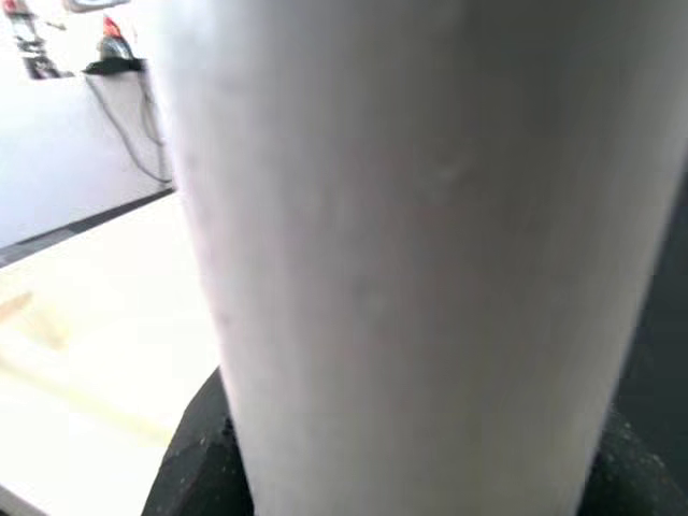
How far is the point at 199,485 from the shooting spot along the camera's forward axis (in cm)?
5.8

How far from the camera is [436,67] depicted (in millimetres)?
35

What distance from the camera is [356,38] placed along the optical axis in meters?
0.04

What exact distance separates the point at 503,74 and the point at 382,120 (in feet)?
0.03

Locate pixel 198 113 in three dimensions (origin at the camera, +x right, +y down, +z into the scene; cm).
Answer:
(-1.5, -1.5, 4.6)

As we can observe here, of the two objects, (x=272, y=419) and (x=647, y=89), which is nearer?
(x=647, y=89)

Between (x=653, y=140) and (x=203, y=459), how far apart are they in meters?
0.07

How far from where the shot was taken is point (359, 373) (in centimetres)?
5.0

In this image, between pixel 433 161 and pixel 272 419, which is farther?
pixel 272 419

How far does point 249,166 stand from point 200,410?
0.04m

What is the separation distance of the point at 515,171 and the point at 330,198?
0.02 metres

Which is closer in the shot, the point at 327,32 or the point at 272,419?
the point at 327,32

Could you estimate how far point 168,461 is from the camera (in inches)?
2.51

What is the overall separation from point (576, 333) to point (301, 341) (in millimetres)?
32

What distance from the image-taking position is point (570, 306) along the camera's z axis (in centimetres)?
4.8

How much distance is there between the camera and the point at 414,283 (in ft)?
0.14

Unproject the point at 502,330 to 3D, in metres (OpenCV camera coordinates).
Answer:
(0.017, 0.008, 0.047)

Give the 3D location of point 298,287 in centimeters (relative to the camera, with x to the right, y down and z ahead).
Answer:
(-0.5, 0.4, 4.7)

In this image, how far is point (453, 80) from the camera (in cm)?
3.6

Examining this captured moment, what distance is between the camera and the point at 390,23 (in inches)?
1.38
